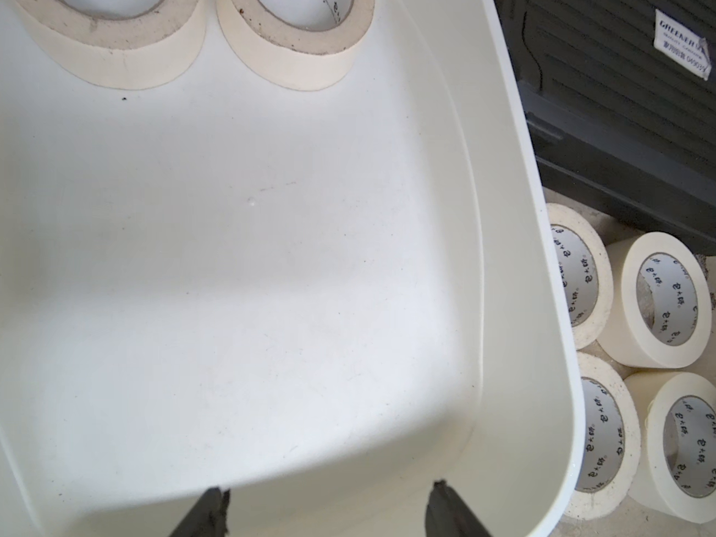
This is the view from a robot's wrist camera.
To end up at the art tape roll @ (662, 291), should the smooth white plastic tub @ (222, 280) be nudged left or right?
Right.
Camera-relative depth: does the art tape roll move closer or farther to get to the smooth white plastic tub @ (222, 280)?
Closer.
